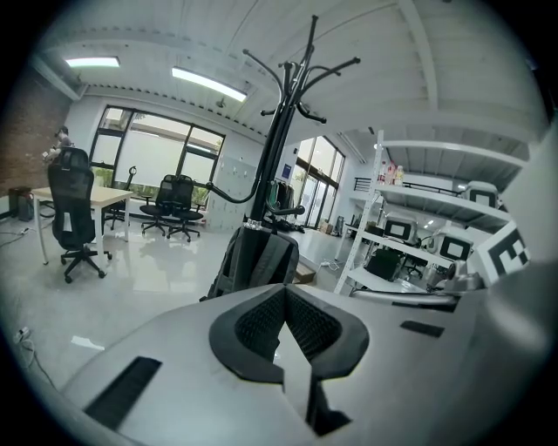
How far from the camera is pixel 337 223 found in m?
6.507

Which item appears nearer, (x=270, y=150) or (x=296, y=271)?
(x=270, y=150)

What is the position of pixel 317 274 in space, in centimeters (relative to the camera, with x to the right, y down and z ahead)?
(56.1, 83.9, 191.9)

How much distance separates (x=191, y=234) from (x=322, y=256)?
272.8 centimetres

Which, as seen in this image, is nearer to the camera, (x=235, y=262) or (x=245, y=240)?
(x=245, y=240)

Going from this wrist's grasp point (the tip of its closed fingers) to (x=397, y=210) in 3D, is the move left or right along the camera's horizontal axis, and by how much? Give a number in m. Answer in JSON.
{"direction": "right", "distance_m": 1.291}

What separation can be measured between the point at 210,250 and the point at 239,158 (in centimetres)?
256.8

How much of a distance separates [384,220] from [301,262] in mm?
1474

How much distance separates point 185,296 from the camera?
1031mm

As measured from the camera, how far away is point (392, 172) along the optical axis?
859 mm

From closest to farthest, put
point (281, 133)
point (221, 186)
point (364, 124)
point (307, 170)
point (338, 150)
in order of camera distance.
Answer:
point (281, 133) < point (364, 124) < point (221, 186) < point (307, 170) < point (338, 150)

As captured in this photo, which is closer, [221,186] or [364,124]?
[364,124]

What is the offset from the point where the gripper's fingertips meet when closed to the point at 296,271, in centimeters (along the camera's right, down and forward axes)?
(21.1, 68.0, 171.9)

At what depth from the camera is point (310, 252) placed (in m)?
2.644

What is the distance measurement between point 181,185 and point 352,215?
25.331 ft

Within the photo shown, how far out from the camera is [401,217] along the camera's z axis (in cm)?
91.4

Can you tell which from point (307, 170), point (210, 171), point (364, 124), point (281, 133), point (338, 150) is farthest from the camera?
point (338, 150)

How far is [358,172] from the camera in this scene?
6610 millimetres

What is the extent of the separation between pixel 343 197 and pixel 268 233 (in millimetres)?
7089

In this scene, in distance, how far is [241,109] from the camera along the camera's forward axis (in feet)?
7.509

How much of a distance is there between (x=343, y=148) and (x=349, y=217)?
12.215ft

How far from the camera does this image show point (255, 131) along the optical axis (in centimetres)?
324.4

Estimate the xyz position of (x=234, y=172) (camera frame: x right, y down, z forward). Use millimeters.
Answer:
(-1140, -1158, 2929)

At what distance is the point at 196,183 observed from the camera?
3057mm

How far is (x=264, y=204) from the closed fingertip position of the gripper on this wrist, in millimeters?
252

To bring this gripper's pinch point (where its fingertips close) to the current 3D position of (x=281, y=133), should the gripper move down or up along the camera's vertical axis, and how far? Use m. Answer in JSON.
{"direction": "up", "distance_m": 0.285}

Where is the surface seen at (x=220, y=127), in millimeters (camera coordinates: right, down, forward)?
(-1616, -2461, 2822)
